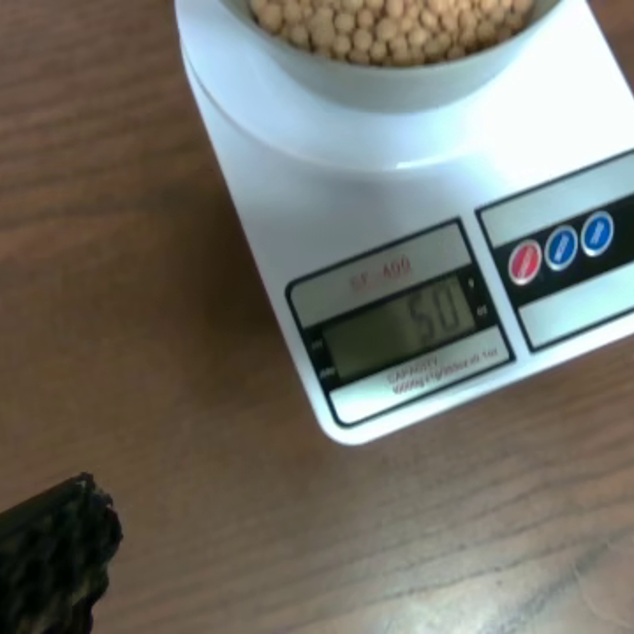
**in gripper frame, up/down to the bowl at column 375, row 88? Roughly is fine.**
6 cm up

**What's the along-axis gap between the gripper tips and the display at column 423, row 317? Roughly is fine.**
Roughly 11 cm

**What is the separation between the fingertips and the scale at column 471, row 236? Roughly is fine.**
Roughly 13 cm

